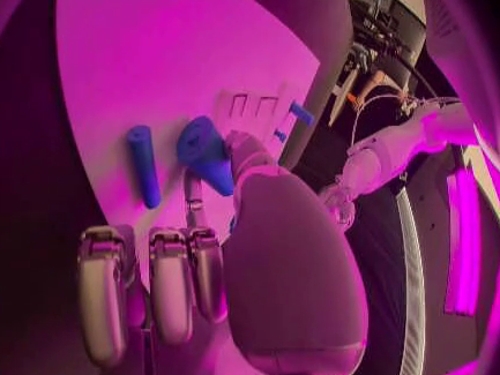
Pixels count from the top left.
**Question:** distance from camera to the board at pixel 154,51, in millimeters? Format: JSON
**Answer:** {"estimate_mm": 62}

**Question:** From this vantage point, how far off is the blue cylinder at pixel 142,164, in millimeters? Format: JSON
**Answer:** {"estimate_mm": 84}

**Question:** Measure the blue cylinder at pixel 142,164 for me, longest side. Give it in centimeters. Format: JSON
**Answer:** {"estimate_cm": 5}

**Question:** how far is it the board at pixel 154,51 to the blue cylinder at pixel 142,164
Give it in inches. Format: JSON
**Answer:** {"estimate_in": 2}

